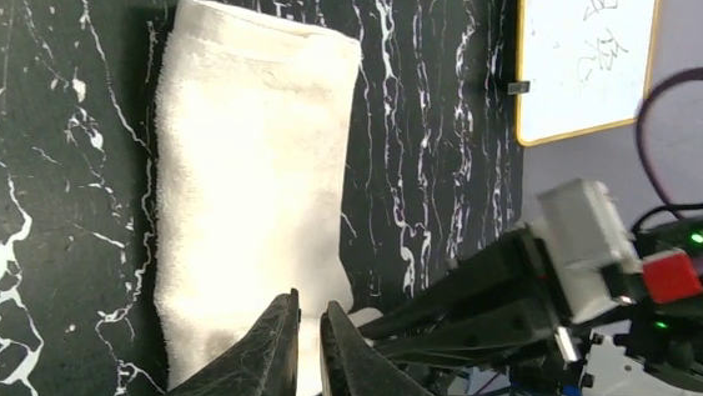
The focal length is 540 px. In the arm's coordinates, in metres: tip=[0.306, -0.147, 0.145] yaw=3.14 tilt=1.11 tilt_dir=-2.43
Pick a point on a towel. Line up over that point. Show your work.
Towel: pixel (259, 71)
Where the gripper would land: (48, 237)
Offset right in the image ≈ 0.101 m
Offset up in the image ≈ 0.067 m
Image right, in the arm's axes = (cos(yaw), sin(yaw)) = (cos(3.14), sin(3.14)) = (-1.000, 0.002)
Image up, in the arm's axes = (-sin(yaw), cos(yaw)) = (-0.002, -1.000)
Move = offset right * image right + offset up * image up = 0.101 * (-1.000, 0.002) + 0.067 * (-0.002, -1.000) = (-0.101, -0.067) m
New position = tip + move = (0.306, -0.147) + (-0.101, -0.067) = (0.205, -0.214) m
Distance to move = sqrt((-0.101)^2 + (-0.067)^2) = 0.121 m
Lined up before the move (within 0.02 m)? 0.121 >= 0.02, so no
